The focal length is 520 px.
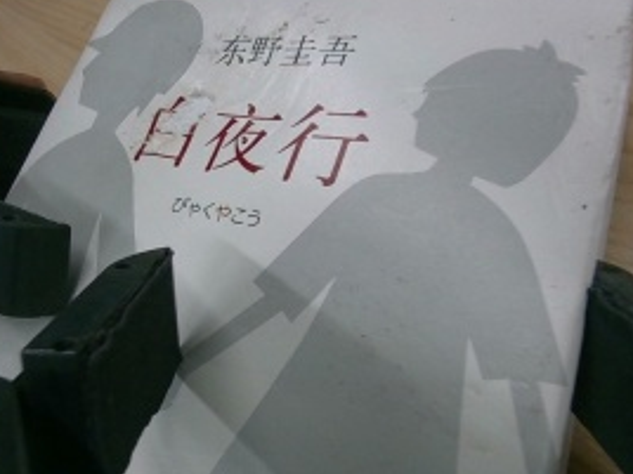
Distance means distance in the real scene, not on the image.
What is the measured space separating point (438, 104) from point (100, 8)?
0.30 m

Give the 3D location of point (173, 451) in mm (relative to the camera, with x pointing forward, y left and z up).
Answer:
(85, 24, -36)

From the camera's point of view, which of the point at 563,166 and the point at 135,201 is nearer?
the point at 563,166

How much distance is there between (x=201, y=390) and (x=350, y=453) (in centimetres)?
2.8

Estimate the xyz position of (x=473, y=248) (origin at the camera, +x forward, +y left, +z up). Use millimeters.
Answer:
(81, -25, -2)

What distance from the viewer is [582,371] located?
76mm

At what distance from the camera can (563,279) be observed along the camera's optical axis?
0.247ft

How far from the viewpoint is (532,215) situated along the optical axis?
8.1 centimetres

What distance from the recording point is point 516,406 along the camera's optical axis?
7.0 cm

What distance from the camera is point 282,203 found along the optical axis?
98mm

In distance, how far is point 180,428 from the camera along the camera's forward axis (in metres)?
0.09

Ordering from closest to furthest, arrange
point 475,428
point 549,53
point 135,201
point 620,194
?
point 475,428 → point 549,53 → point 135,201 → point 620,194

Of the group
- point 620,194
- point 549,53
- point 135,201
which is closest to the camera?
point 549,53

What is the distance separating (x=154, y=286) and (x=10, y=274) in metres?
0.04

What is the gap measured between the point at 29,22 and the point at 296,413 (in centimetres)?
39.0

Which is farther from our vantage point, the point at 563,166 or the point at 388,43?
the point at 388,43

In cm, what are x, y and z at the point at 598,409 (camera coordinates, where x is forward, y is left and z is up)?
(7.3, -4.1, -2.5)

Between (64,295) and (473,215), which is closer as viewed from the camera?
(473,215)

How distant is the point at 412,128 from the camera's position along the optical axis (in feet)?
0.31

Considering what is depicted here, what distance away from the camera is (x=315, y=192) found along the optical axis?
0.10 meters

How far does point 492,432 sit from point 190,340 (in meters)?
0.05

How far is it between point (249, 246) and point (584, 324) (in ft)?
0.19

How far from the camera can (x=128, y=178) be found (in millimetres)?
122
